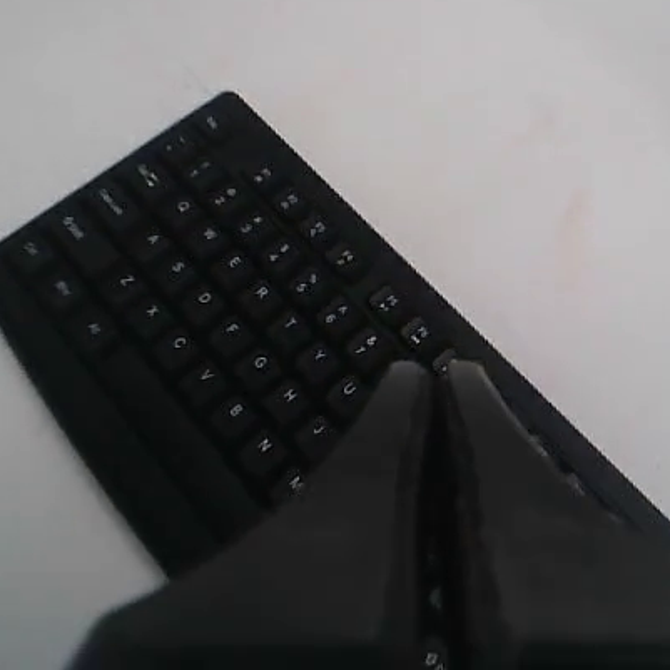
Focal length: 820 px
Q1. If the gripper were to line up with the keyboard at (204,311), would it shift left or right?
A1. Looks like left.

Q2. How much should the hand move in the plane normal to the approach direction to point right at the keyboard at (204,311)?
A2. You'd move 8.8 centimetres to the left and 7.5 centimetres down.

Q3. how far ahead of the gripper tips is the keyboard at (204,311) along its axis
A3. Roughly 20.8 centimetres.

